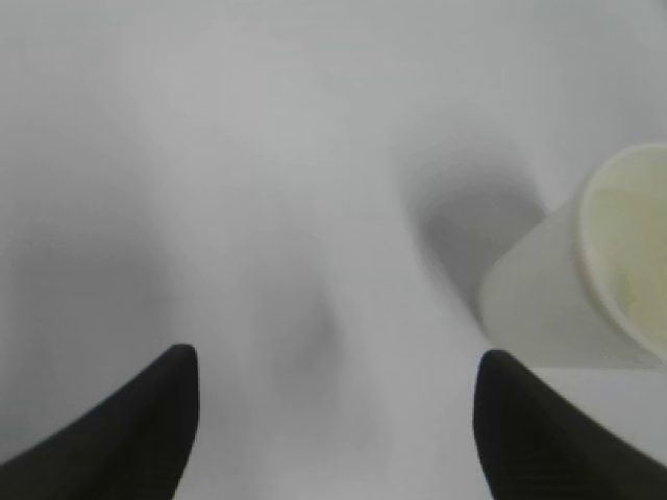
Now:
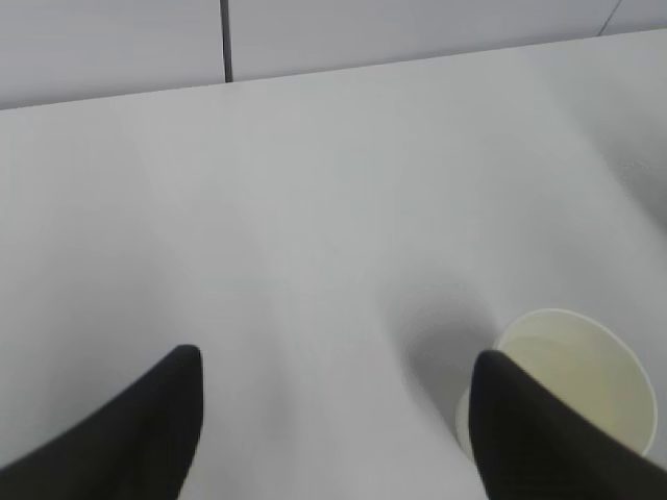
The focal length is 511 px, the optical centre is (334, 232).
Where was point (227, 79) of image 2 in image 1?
out of view
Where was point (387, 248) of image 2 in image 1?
[397, 90]
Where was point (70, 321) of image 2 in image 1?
out of view
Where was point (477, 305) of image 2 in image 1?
[508, 166]
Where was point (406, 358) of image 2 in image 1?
[421, 228]
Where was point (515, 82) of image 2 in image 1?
out of view
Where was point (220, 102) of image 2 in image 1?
out of view
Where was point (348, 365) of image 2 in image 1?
[348, 234]
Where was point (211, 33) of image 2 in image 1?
out of view
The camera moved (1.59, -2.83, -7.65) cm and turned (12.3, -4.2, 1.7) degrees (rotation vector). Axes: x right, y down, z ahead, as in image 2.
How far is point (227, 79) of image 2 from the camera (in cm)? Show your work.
In image 1: out of view, so can't triangulate
Depth ≈ 43.2 cm
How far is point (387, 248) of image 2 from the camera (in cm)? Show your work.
In image 1: (397, 90)
Lens distortion: small
With the camera's turn undone = (397, 90) rotated by (-12.3, 4.2, -1.7) degrees = (430, 200)
Shift in y = 200 - 248 = -48 px
Pixels from centre = 200 - 232 = -32 px
Depth = (focal length · move down - pixels from centre · move ahead) / shift = (511 · (-2.83) - (-32) · (-7.65)) / (-48) = (-1446.13 - 244.8) / (-48) = -1690.93 / (-48) = 35.2 cm
